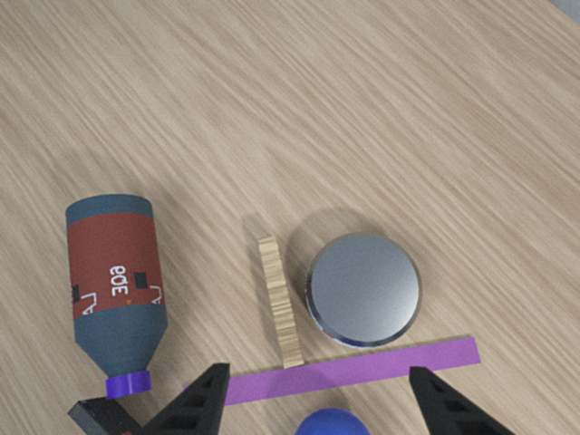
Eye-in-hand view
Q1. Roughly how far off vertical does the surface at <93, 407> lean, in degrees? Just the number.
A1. 0

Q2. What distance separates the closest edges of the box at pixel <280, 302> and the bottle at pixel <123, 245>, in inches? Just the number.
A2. 3.0

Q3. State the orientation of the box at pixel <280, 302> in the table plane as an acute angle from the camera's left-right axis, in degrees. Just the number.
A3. 77

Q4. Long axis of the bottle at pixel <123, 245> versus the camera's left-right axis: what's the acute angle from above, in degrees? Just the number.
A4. 78

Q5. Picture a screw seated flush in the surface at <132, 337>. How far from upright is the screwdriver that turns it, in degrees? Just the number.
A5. 46

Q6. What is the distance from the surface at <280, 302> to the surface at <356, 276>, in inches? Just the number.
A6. 2.3

